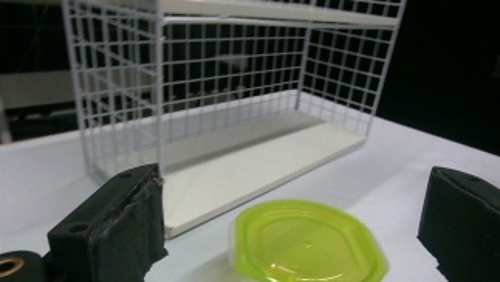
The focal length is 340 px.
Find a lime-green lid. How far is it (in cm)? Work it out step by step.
Pixel: (308, 253)
Edge pixels: (236, 250), (380, 250)
Size in the image = 380 - 236 = 144 px
Actual size ≈ 10.1 cm
Depth = focal length * actual size / size in the image = 340 * 10.1 / 144 = 23.8 cm
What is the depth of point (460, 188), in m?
0.085
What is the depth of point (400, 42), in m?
1.029
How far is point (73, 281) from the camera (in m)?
0.064
